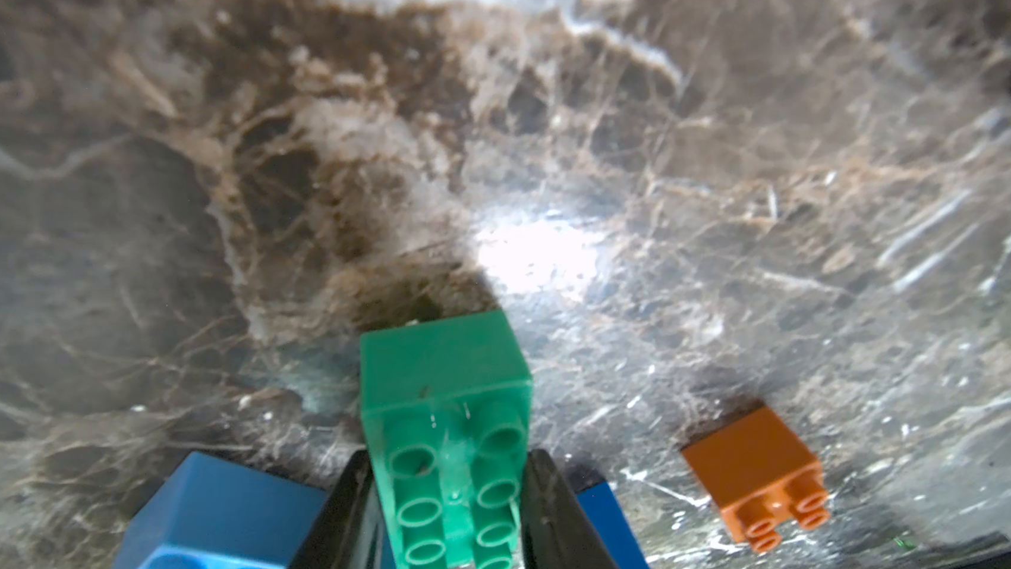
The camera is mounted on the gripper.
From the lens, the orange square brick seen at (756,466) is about 4.8in away.
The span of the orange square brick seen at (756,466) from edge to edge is 1.2in.
